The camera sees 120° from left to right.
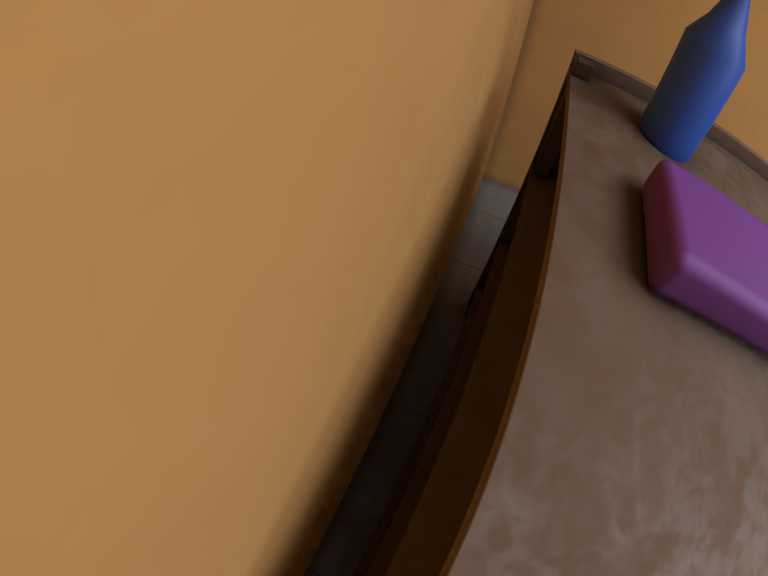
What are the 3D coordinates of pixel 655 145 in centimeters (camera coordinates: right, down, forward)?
(39.3, -20.6, 40.1)

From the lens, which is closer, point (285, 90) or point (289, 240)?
point (285, 90)

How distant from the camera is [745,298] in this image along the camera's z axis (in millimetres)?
216

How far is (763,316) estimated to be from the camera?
212 mm

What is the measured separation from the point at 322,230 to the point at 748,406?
0.41 meters

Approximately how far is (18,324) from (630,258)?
1.290 feet

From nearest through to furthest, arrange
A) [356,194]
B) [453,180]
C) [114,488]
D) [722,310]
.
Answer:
[114,488] → [356,194] → [722,310] → [453,180]

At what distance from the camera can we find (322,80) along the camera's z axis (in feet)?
0.29

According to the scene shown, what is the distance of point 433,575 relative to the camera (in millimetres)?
350

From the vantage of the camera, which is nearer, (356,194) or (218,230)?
(218,230)

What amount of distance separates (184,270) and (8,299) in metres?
0.04

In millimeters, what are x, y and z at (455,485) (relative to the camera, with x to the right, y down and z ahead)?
(90, 248, 410)

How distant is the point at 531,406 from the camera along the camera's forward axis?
230 millimetres

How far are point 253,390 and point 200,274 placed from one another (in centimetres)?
6.4

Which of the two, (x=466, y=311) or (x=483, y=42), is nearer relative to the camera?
(x=483, y=42)

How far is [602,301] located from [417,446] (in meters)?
0.72

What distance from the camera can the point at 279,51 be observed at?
6.7 centimetres

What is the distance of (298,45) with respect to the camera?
71 millimetres

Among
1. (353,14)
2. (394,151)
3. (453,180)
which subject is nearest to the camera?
(353,14)

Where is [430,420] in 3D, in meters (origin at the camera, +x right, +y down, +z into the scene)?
(0.121, 0.345, 0.909)

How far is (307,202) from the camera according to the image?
112 millimetres

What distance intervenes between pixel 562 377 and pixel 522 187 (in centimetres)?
65.3

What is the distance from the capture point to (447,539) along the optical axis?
37.4 cm
